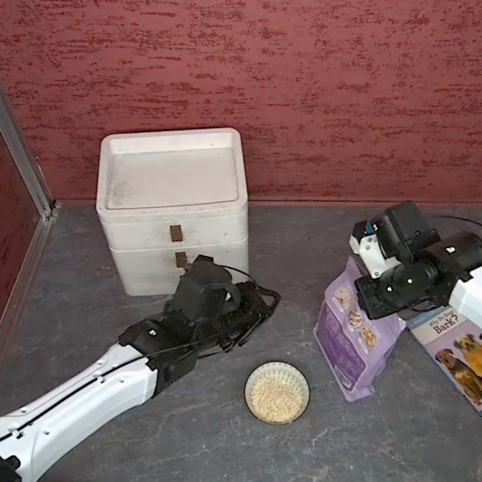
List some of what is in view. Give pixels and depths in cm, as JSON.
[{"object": "green patterned breakfast bowl", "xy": [276, 392], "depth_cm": 86.6}, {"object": "dog book Why Dogs Bark", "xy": [474, 376], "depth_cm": 92.6}]
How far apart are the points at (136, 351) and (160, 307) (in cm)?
47.9
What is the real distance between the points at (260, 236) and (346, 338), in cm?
38.8
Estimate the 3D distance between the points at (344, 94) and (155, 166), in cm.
41.8
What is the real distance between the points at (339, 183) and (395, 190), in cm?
14.8
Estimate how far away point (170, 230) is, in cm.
90.5
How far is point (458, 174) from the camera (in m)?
1.192
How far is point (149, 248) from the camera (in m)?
0.937
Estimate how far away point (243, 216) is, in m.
0.907
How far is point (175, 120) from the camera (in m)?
1.073
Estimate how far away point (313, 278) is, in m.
1.091
